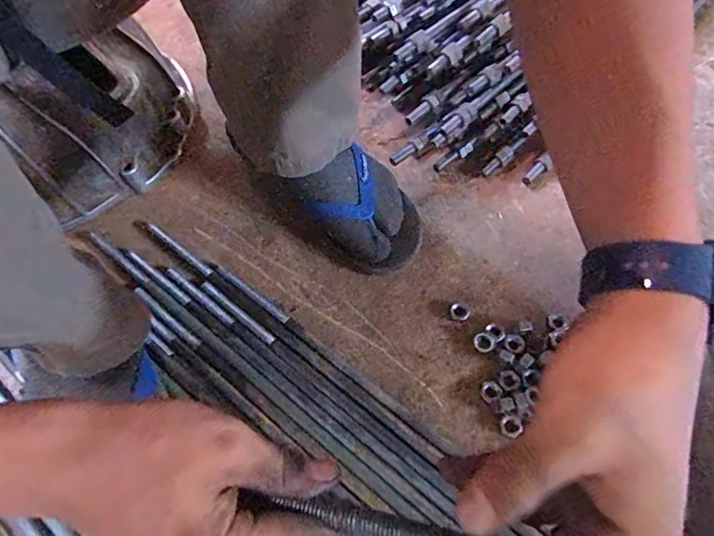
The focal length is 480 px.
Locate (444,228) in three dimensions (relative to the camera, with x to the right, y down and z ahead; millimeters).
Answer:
(97, -44, 531)

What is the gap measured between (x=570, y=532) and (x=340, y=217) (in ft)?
1.22

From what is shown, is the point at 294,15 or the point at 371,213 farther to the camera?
the point at 371,213

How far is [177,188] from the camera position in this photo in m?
0.57

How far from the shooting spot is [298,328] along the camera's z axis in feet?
1.55

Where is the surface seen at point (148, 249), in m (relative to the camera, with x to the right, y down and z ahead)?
(-0.228, -0.021, 0.527)

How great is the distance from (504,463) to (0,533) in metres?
0.44

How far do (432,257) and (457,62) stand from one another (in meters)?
0.21

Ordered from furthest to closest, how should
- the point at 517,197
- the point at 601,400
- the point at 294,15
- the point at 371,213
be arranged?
the point at 517,197 → the point at 371,213 → the point at 294,15 → the point at 601,400

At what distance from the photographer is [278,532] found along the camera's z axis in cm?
20.2

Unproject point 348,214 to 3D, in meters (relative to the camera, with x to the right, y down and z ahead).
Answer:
(-0.009, -0.055, 0.497)

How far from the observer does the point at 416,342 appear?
1.548 feet

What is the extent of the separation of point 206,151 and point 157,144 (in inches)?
2.31

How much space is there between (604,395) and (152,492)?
172mm

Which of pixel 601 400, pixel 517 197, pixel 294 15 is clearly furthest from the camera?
pixel 517 197

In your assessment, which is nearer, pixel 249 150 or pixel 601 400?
pixel 601 400

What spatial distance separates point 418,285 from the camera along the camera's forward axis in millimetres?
497

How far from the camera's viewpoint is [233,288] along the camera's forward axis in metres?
0.50

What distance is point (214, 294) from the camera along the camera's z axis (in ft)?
1.62

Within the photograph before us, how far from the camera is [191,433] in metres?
0.20

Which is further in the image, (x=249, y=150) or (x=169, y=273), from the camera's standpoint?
(x=169, y=273)

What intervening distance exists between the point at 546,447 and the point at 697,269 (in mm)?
87

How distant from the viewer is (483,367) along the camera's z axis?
449mm
